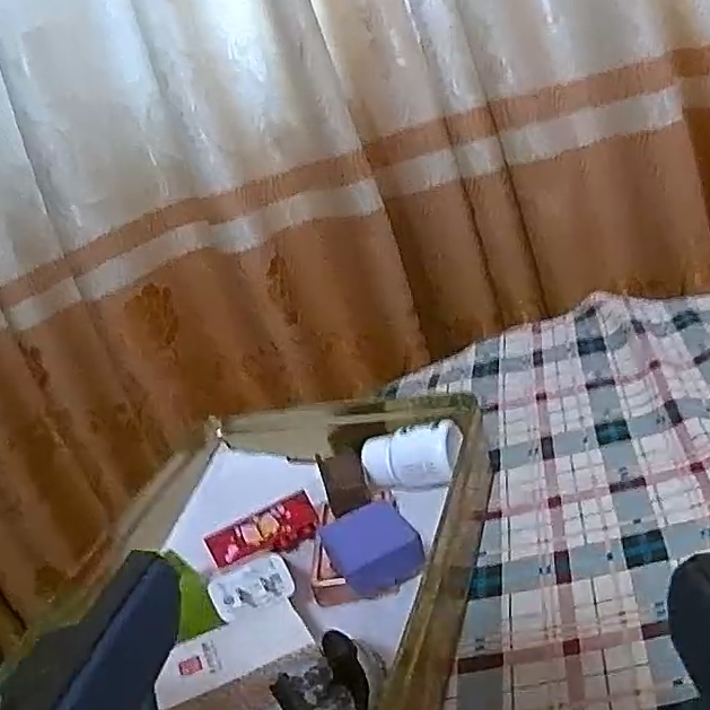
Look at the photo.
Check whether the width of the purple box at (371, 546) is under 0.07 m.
Yes
